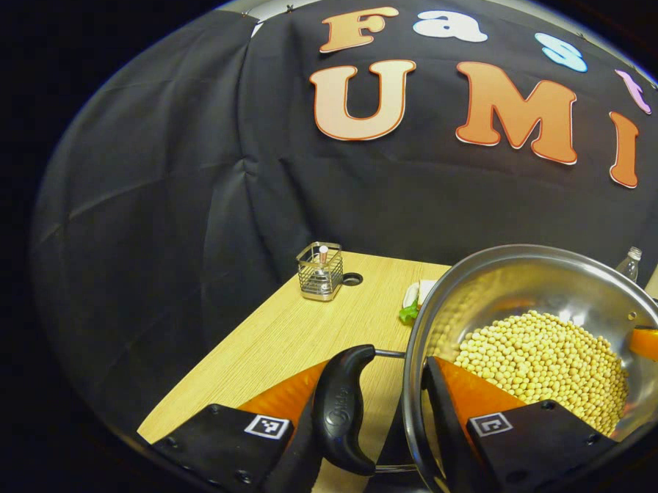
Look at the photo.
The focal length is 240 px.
What's the camera depth reading for the point at (461, 420)? In centimetres, please. Answer in JSON.
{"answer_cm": 5.5}

Is the point at (311, 387) in front of the point at (457, 422), as seen from the camera? Answer in JSON.
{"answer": false}

How far is the point at (506, 229) from where the picture was taken? In centimetres, please. Answer in JSON.
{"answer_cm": 53.0}

quick q: the point at (336, 390) under 4cm from the cam? Answer in JSON.
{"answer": false}

What's the distance from my viewpoint to the point at (220, 274)? In centimetres, please. Answer in JSON.
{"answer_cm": 70.0}

how far away is the point at (344, 181) from the camera in this shot
In centimetres, please. Answer in JSON.
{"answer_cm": 71.2}

